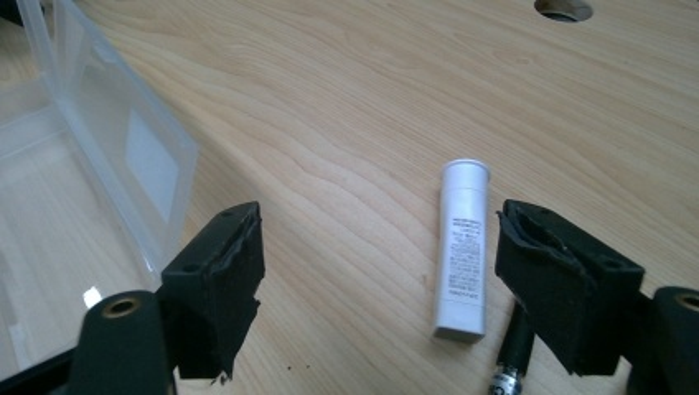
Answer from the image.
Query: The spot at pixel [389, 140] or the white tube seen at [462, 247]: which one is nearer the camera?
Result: the white tube seen at [462, 247]
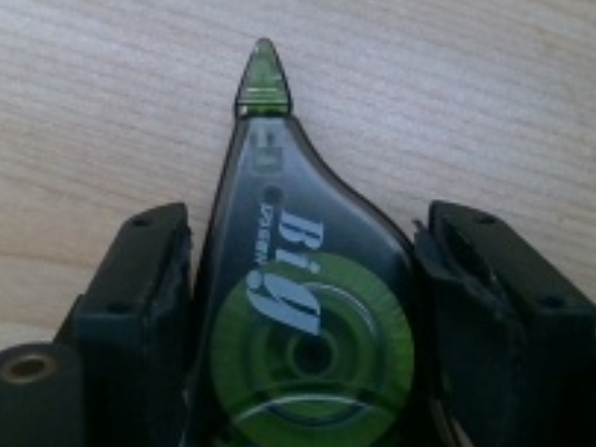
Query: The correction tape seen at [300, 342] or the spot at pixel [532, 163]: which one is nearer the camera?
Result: the correction tape seen at [300, 342]
